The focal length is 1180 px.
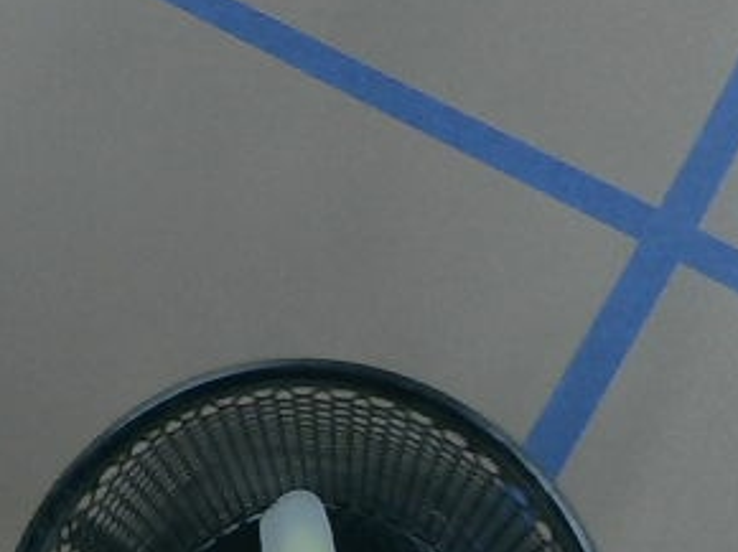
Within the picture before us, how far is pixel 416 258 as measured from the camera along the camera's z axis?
0.962ft

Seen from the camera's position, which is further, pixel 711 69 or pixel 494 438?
pixel 711 69

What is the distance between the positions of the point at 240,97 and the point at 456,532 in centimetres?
13.2

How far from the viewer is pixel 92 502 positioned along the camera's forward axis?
18.5 cm

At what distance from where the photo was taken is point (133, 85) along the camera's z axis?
0.309m

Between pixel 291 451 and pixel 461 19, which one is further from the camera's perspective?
pixel 461 19

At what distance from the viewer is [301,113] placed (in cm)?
30.7

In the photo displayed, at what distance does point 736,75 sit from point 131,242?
15.9cm

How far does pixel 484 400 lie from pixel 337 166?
0.228 feet

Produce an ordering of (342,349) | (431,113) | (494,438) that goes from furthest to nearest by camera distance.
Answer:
1. (431,113)
2. (342,349)
3. (494,438)

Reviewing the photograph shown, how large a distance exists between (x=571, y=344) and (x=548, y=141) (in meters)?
0.053

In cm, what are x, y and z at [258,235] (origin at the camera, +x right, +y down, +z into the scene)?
(-2.8, -1.0, 29.5)

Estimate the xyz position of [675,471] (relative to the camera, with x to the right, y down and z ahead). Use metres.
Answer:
(0.068, 0.044, 0.276)

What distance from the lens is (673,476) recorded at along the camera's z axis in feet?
0.904

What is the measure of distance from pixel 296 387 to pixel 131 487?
34 mm

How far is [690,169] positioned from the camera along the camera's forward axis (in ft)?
0.992

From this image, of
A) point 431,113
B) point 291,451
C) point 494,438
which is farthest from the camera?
point 431,113

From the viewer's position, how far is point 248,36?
314mm

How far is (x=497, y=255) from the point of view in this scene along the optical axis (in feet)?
0.963

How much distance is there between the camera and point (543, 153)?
303 mm

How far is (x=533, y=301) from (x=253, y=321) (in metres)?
0.067

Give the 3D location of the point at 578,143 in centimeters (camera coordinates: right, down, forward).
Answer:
(5.2, -3.3, 30.4)

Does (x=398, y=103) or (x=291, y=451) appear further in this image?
(x=398, y=103)
